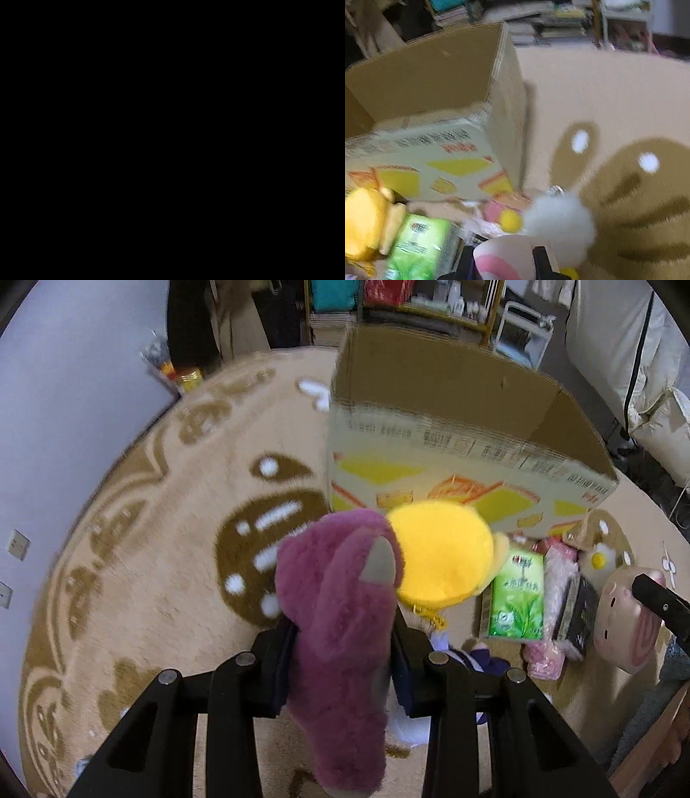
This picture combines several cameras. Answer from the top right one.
Along the viewing direction, how far away is the white pom-pom plush at (561,225)?
Answer:
Approx. 16.6 centimeters
Estimate the distance from the camera to the beige patterned rug at (671,121).
Answer:
Approx. 26.3 centimeters
Is it the point at (408,99) or the point at (427,226) that's closer to the camera?
Answer:
The point at (427,226)
What's the length of the vector from the beige patterned rug at (671,121) to the point at (619,179)?
Answer:
Approx. 11.0 centimeters
How far back from the lens is the point at (654,181)?
Answer:
Approx. 21.8 centimeters
what depth is the point at (619,179) at
Answer:
Approx. 22.9 centimeters
How far are the point at (624,105) and the white pom-pom plush at (561,225) from each other?
Answer:
Approx. 19.3 centimeters
Please report the distance between the lens and the point at (530,161).
Answer:
Approx. 26.7 centimeters
